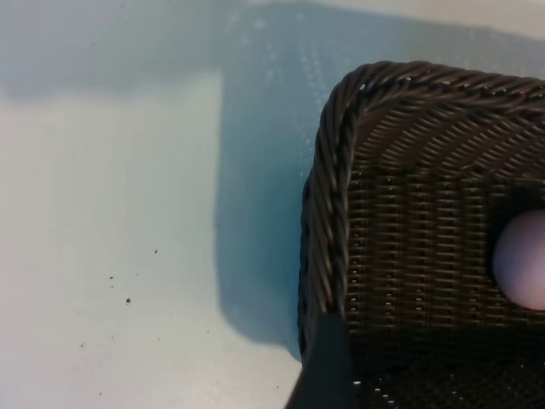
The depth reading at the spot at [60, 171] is 0.25 metres.
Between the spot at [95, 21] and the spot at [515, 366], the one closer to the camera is the spot at [95, 21].
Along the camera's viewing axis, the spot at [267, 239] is 0.29 metres out.
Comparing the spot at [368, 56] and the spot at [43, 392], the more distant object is the spot at [368, 56].
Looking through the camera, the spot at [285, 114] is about 0.29 metres away.
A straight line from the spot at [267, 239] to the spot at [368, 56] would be 0.15 metres long.
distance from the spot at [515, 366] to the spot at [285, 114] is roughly 0.24 metres
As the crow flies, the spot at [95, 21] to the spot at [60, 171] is 0.09 metres.
